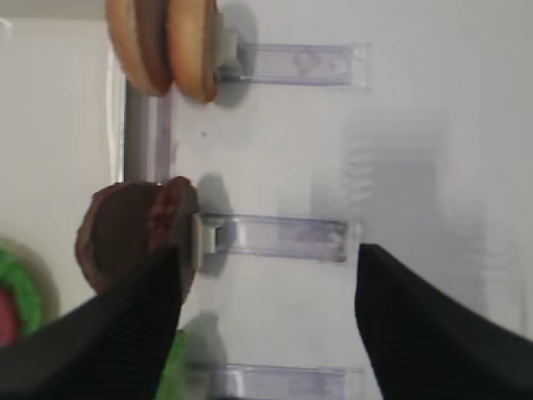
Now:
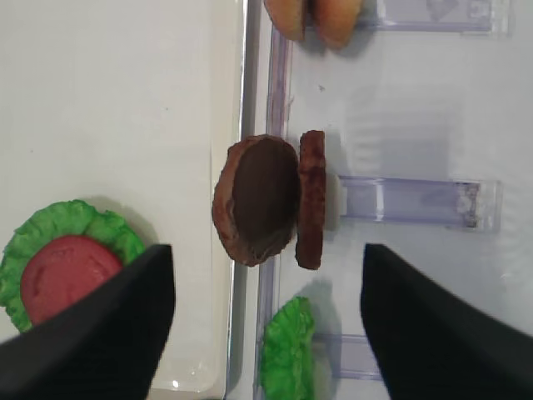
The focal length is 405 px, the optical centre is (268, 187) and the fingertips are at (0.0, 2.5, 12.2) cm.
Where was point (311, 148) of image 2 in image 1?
[164, 196]
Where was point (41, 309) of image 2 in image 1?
out of view
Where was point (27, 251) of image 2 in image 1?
out of view
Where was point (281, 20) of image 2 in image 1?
[135, 81]
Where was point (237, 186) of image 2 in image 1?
[97, 230]
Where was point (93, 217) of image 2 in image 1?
out of view
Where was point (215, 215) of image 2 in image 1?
[77, 256]
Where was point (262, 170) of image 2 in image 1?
[129, 213]
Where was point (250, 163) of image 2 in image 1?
[112, 208]
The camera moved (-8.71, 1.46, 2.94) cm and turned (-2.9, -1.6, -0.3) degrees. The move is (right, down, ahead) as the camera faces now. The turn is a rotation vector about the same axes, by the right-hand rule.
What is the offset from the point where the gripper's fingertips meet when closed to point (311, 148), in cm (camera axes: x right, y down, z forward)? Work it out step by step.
Same point in image 1: (164, 196)
Lens distortion: small
With the camera's turn undone = (164, 196) rotated by (2.9, 1.6, 0.3) degrees = (176, 175)
Disparity in x = 176 - 311 = -135 px
Pixels from centre = 176 - 268 = -92 px
Depth = (focal length × move right - pixels from centre × move ahead) / disparity = (405 × (-8.71) - (-92) × 2.94) / (-135) = (-3527.55 - (-270.48)) / (-135) = -3257.07 / (-135) = 24.1 cm
Right of the camera = (x - centre x) × depth / focal length = (311 - 268) × 24.1 / 405 = 2.6 cm
Down from the camera = (y - centre y) × depth / focal length = (148 - 187) × 24.1 / 405 = -2.3 cm
From the fingertips = (right, down, depth) - fingertips = (2.6, -2.3, 24.1) - (0.0, 2.5, 12.2) = (2.6, -4.8, 11.9) cm
Between the fingers? no
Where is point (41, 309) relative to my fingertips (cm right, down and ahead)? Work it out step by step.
Same point in image 1: out of view, so can't triangulate
Depth by eye ≈ 30.6 cm
Right of the camera ≈ -17.0 cm
Down from the camera ≈ 9.1 cm
From the fingertips = (right, down, depth) - fingertips = (-17.0, 9.1, 30.6) - (0.0, 2.5, 12.2) = (-17.0, 6.6, 18.4) cm
Between the fingers? no
